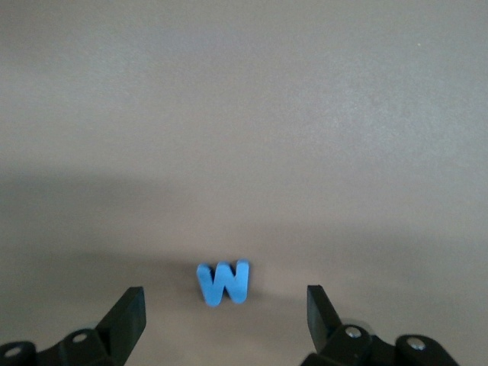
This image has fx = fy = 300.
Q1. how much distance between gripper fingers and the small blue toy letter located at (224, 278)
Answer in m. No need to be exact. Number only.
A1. 0.06

